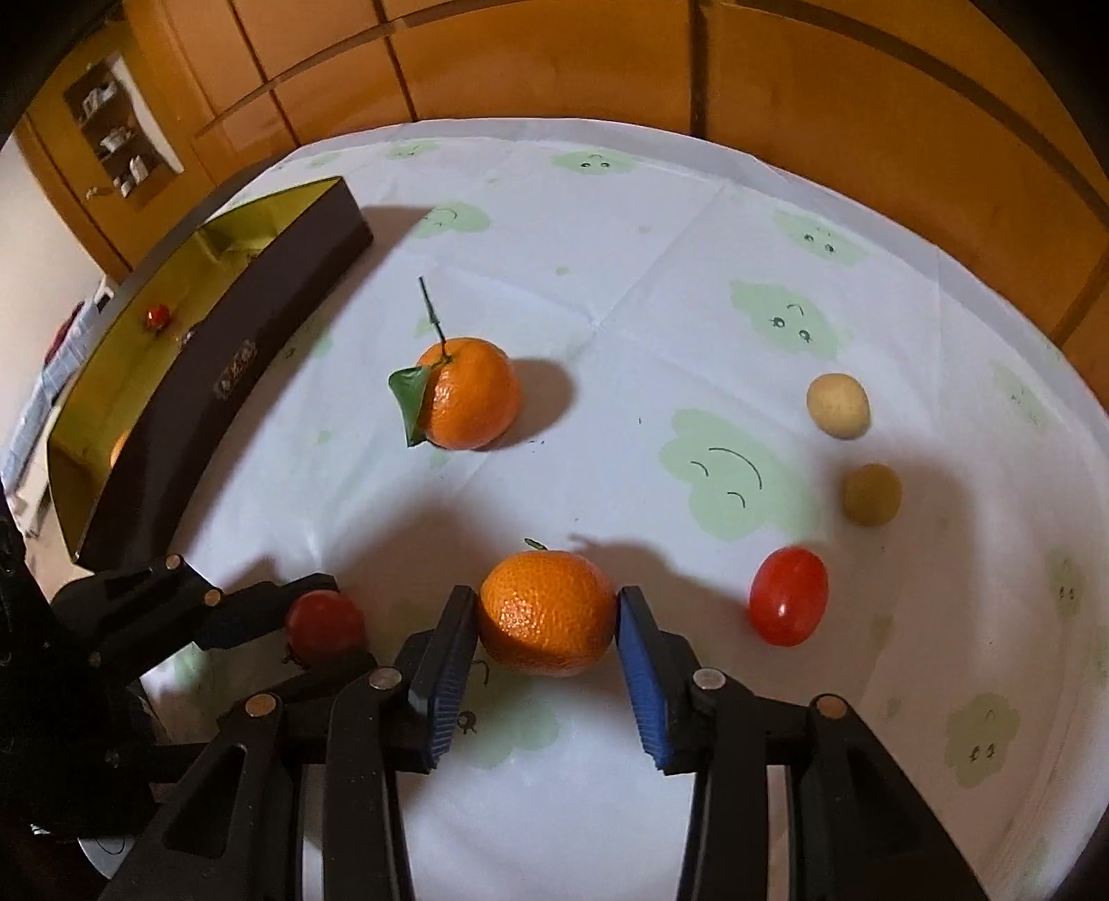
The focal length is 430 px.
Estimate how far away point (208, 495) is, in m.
0.17
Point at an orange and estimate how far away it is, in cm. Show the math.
Position in the image: (471, 398)
Opposite edges: (458, 449), (488, 341)
Apparent size = sqrt((488 - 458)^2 + (449 - 341)^2) = 112 px
True size: about 3.9 cm
Distance = focal length * true size / apparent size = 430 * 3.9 / 112 = 15.0 cm
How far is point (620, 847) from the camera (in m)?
0.10
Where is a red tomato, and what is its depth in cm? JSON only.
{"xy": [787, 601], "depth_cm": 10.9}
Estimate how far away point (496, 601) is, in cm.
10.6
